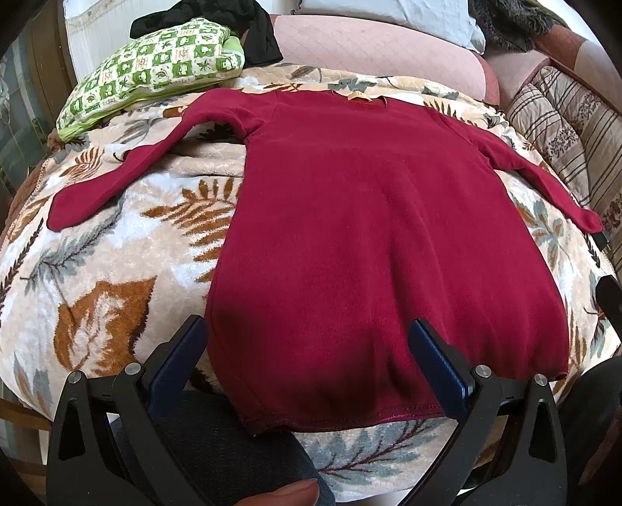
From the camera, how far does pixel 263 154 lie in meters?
0.23

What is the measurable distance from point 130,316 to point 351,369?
0.16 m

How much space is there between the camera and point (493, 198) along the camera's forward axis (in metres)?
0.21

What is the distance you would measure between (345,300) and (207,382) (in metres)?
0.10

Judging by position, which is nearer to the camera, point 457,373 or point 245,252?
point 457,373

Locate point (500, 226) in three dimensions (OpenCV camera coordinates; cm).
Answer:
(19.4, -2.7, 19.0)

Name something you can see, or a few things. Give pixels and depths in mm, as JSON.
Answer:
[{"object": "blanket", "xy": [115, 241], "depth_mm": 171}]

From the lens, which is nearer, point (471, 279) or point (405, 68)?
point (471, 279)

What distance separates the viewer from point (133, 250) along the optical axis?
169 mm

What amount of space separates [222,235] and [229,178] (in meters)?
0.07

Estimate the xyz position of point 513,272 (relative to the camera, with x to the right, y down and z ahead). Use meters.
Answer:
(0.181, 0.017, 0.160)

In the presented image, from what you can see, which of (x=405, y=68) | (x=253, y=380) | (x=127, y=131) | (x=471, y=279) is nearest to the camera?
(x=253, y=380)

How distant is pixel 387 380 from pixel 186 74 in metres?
0.57

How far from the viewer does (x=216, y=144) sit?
23.8 cm

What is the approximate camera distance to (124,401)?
0.04 metres

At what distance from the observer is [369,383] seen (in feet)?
0.38

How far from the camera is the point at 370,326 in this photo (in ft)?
0.43

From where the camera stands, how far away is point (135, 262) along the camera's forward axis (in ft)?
0.53
